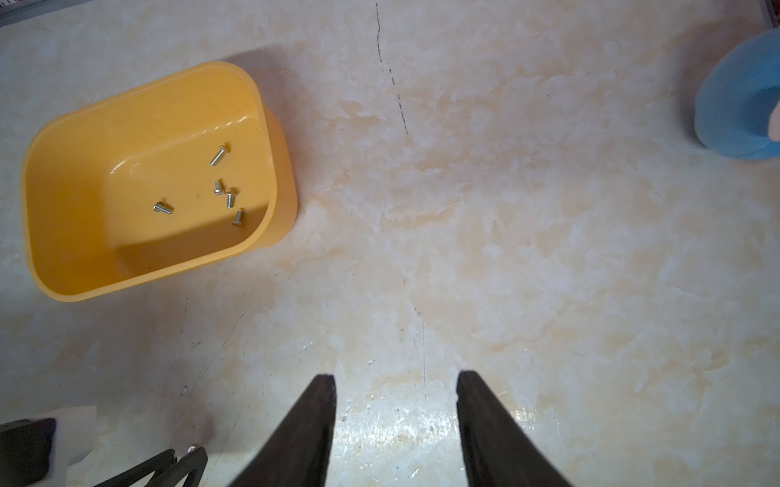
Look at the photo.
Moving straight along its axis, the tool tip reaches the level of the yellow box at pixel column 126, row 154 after 25.2 centimetres.
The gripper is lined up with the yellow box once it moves 30.4 centimetres to the left and 3.1 centimetres up.
